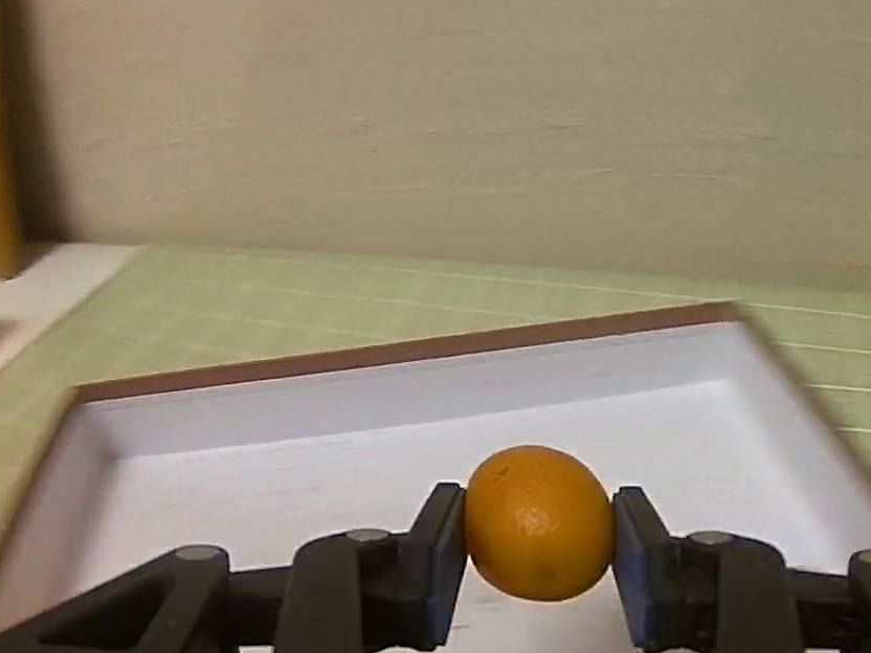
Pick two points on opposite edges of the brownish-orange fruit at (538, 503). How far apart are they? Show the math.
Physical size: about 2.9 cm
Edges: (538, 446), (538, 600)
Apparent size = 600 - 446 = 154 px
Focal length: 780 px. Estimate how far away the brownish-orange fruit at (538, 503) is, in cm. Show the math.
Depth = focal length * physical size / apparent size = 780 * 2.9 / 154 = 14.7 cm
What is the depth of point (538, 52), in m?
0.462
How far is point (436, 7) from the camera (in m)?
0.461
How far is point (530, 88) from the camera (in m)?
0.474
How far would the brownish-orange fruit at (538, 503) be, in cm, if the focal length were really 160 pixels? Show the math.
Depth = focal length * physical size / apparent size = 160 * 2.9 / 154 = 3.0 cm
